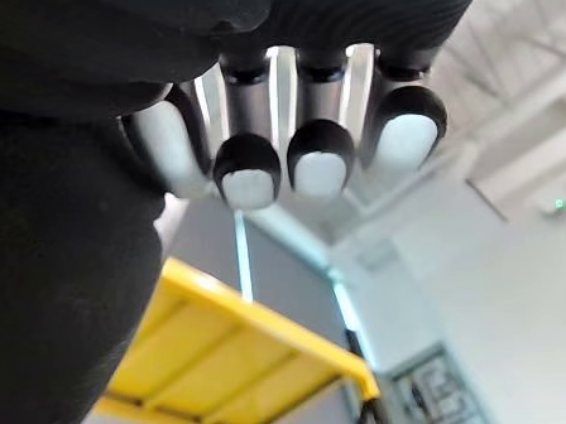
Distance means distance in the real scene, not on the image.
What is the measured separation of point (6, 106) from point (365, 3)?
6.8cm

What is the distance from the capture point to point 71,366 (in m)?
0.068

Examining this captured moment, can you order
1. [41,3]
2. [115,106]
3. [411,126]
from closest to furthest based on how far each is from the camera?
[41,3] < [115,106] < [411,126]

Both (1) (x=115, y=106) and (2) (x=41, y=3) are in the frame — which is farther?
(1) (x=115, y=106)

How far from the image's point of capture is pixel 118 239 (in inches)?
3.20

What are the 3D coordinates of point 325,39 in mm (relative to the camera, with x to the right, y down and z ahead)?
(10, -40, 88)

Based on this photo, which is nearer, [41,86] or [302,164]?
[41,86]

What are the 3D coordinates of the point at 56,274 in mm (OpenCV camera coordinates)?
(-40, 11, 67)

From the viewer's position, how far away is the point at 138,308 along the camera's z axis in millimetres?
85

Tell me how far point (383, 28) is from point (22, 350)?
0.092 meters

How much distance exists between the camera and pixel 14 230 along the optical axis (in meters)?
0.063

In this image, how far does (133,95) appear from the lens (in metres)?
0.067

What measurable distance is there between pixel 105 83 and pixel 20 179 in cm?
2.5

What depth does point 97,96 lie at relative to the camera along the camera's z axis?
62 mm

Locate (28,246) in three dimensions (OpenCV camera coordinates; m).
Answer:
(-0.044, 0.006, 0.064)

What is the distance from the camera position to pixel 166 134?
0.095 metres

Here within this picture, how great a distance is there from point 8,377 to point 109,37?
0.181ft

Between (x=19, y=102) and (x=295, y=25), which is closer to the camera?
(x=19, y=102)

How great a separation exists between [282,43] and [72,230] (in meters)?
0.064

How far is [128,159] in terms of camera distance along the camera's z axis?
9.3 cm

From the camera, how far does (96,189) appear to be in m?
0.080

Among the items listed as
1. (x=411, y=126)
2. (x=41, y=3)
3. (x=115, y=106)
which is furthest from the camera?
(x=411, y=126)
